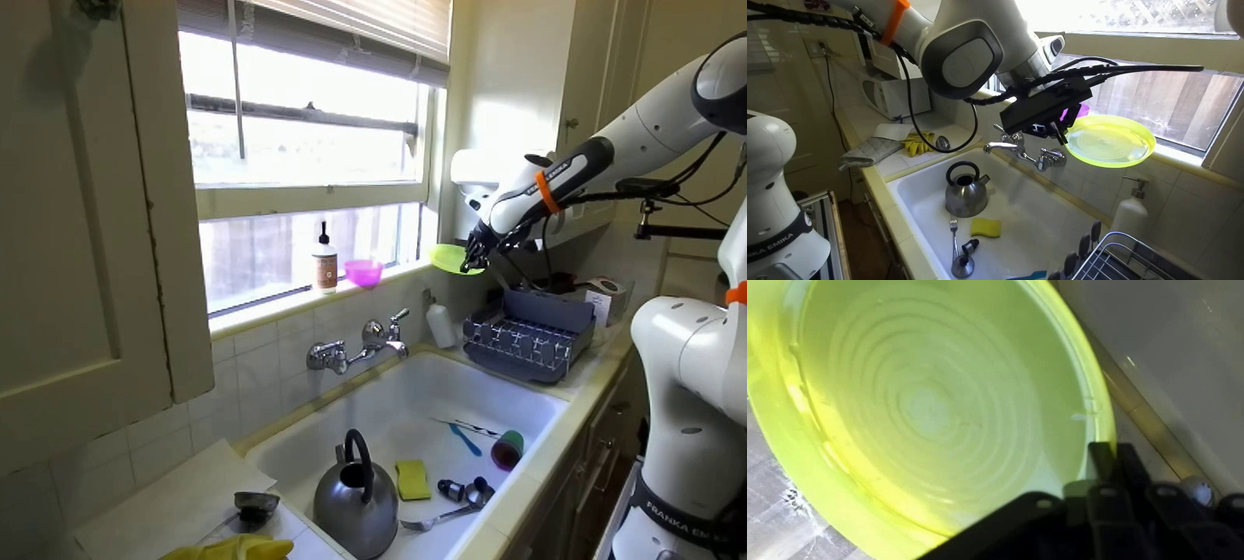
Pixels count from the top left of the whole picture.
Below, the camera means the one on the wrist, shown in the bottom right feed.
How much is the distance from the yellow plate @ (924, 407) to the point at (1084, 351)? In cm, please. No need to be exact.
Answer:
9 centimetres
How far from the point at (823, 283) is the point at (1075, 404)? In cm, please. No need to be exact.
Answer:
12 centimetres
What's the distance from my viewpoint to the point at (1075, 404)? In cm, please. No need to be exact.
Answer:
18 centimetres
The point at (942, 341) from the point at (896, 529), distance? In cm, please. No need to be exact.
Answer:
10 centimetres
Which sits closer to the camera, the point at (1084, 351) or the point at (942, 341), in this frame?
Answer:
the point at (1084, 351)
